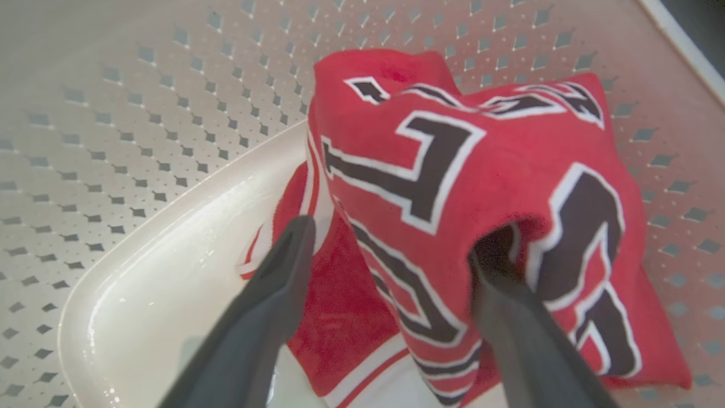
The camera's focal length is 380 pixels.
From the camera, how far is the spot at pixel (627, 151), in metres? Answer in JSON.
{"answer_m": 0.140}

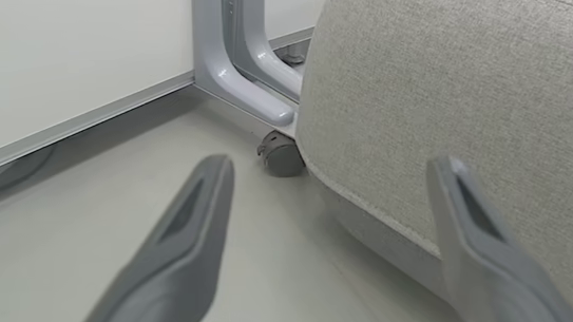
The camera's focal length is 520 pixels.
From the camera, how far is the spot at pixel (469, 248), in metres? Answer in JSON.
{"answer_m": 0.075}

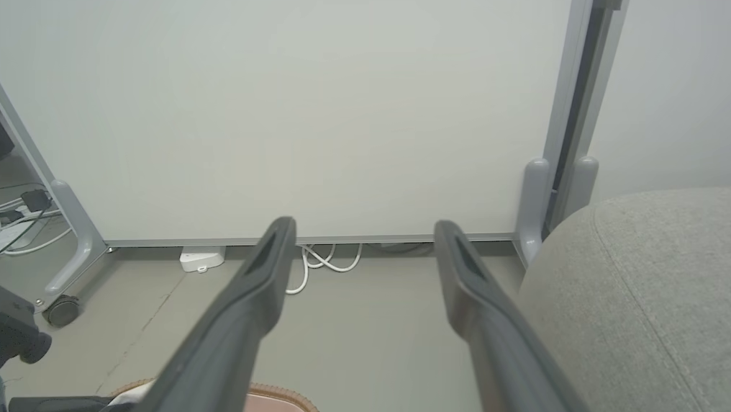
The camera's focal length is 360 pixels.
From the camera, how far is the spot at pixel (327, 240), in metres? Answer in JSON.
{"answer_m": 0.745}

